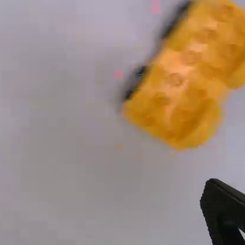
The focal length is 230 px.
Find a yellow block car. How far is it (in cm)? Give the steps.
Location: (191, 72)
Opposite edges: (156, 137), (240, 8)
Apparent size = sqrt((240 - 156)^2 + (137 - 8)^2) = 154 px
True size: about 9.6 cm
Distance from the camera = focal length * true size / apparent size = 230 * 9.6 / 154 = 14.3 cm
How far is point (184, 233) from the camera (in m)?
0.195
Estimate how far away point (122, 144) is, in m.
0.183
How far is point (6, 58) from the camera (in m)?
0.176
